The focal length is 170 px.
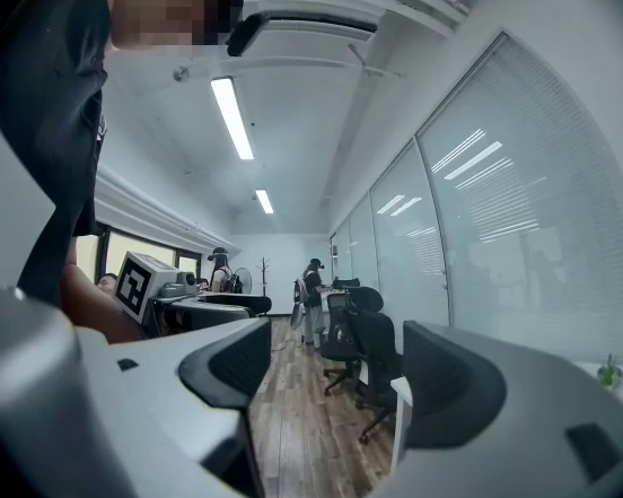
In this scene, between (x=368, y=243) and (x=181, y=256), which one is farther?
(x=181, y=256)

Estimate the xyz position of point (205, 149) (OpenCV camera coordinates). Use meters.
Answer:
(-1.829, -1.638, 2.420)

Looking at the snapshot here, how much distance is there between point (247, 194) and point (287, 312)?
10.200 ft

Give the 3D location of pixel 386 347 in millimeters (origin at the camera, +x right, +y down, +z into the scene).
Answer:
(397, 546, 812)

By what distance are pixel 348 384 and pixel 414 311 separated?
1.027 meters

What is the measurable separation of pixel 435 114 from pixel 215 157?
3268 millimetres

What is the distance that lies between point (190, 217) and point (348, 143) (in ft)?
10.804

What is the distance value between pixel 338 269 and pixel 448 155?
358.4 centimetres

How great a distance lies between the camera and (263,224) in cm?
482.9

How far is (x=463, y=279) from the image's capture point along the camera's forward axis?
2.636 ft

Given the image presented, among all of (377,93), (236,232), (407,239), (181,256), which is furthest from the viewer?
(236,232)

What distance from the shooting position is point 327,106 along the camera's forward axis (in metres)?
1.902

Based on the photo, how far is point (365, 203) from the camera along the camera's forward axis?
93.70 inches

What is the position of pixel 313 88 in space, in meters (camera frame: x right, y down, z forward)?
(-0.032, -1.988, 1.624)

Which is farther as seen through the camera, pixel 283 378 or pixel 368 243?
pixel 368 243

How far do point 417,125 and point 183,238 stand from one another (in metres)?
3.709

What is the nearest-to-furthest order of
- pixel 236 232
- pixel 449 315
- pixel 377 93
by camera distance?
pixel 449 315 → pixel 377 93 → pixel 236 232

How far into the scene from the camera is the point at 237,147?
6.203 feet

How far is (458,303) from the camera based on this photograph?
2.716 ft

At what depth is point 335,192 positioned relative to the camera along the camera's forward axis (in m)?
4.195

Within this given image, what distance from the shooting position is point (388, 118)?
1.463 meters

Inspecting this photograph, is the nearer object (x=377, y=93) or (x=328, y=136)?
(x=377, y=93)

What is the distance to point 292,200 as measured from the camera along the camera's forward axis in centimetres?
457.8
